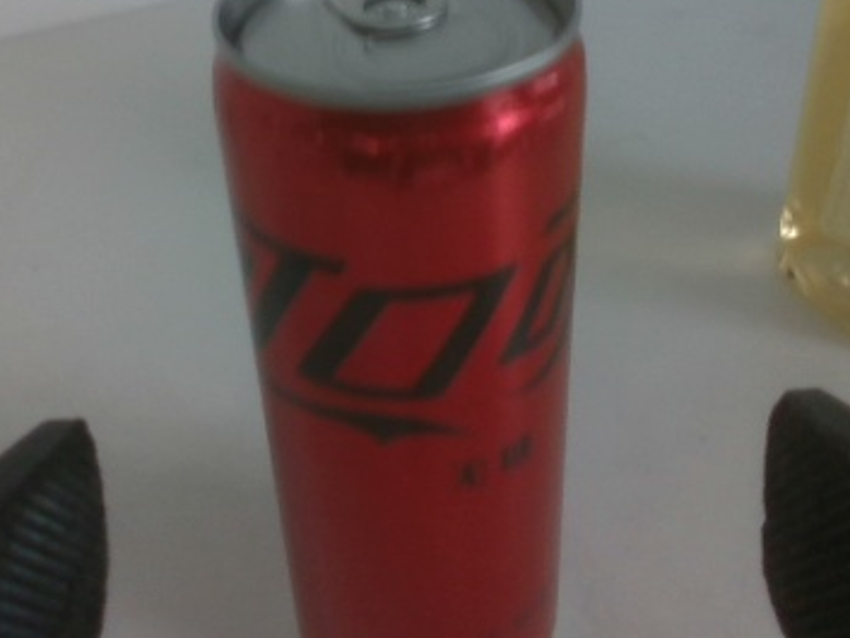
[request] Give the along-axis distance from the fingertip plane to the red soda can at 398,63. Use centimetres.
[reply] 3.6
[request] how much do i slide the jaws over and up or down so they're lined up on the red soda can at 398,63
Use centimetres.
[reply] 0.6 left / 3.6 up
